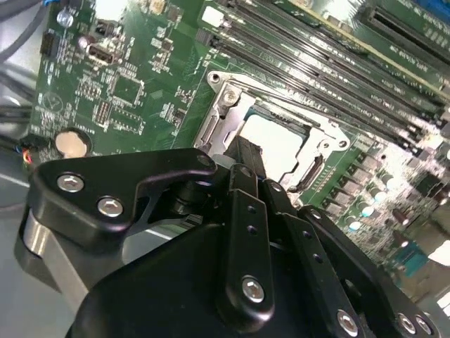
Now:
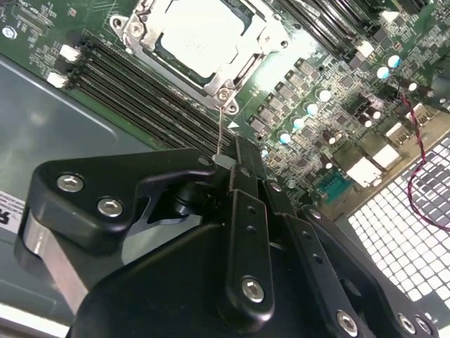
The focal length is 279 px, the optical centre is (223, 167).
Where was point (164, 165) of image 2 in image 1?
on the gripper
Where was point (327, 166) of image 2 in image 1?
[402, 244]
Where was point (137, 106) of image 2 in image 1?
hidden
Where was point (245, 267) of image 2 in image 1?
on the gripper
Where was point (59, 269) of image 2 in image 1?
on the gripper
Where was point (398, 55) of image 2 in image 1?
out of view
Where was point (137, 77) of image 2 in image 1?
hidden
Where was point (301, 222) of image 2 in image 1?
on the gripper
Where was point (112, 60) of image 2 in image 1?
hidden
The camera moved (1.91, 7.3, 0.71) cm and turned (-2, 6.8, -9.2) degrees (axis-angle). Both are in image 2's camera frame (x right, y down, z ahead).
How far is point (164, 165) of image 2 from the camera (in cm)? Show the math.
Match in image 1: it moves with the camera, so can't triangulate
Depth by eye ≈ 9.8 cm
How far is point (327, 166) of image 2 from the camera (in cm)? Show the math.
Match in image 1: (402, 244)
Lens distortion: small
Corrected for the turn = (402, 244) rotated by (2, -6.8, 9.2) degrees = (345, 252)
Shift in y = 252 − 166 = 86 px
Pixels from centre = 252 − 167 = 85 px
Depth = (focal length × move down − pixels from centre × move ahead) / shift = (279 × 7.3 − 85 × 0.71) / 86 = (2036.7 − 60.35) / 86 = 1976.35 / 86 = 23.0 cm
